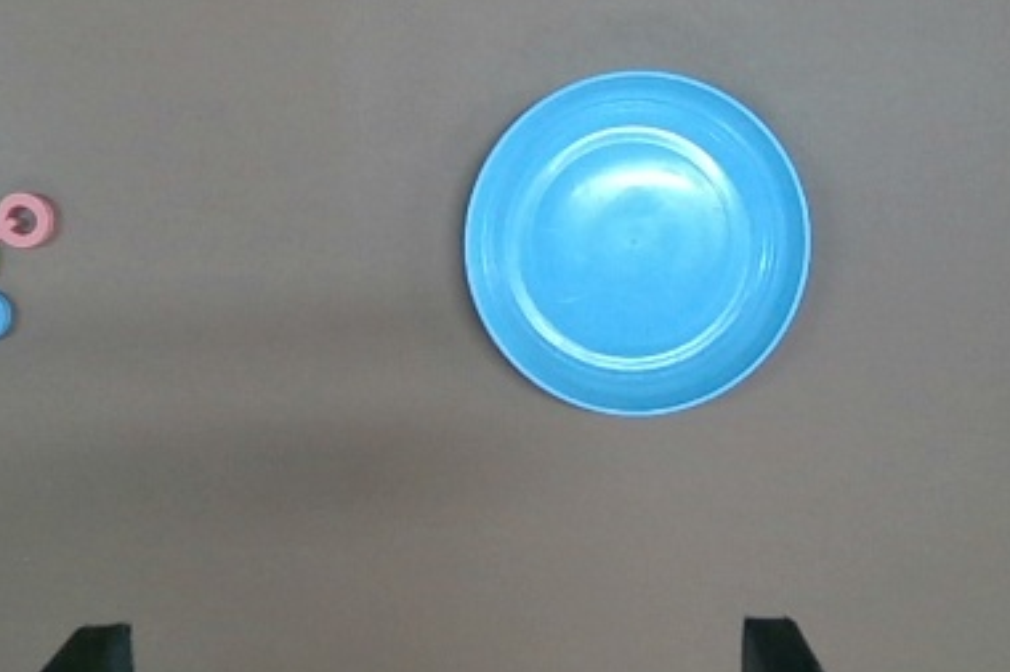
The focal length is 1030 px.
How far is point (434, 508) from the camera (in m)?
0.630
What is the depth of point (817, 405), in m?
0.623
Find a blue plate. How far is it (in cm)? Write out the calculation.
Pixel: (639, 235)
Edge pixels: (466, 243), (809, 243)
Size in the image = 809 - 466 = 343 px
Physical size ≈ 19.8 cm
Distance from the camera = focal length · physical size / size in the image = 1030 · 19.8 / 343 = 59.5 cm
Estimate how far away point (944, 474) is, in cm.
62.5
